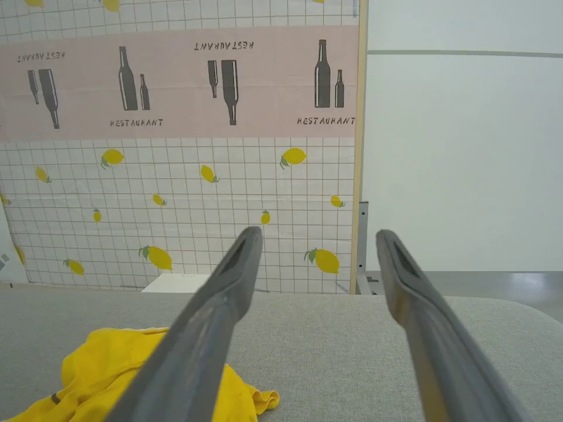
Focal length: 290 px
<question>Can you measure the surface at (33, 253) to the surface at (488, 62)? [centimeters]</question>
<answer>172.5 cm</answer>
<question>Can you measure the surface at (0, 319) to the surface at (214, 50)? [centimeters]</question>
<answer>76.3 cm</answer>
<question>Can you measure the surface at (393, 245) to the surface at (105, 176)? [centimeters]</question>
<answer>108.4 cm</answer>
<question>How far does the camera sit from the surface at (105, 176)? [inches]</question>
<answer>38.7 in</answer>
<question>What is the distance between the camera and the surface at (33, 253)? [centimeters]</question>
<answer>111.5 cm</answer>
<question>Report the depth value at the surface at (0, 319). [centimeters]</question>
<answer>45.1 cm</answer>
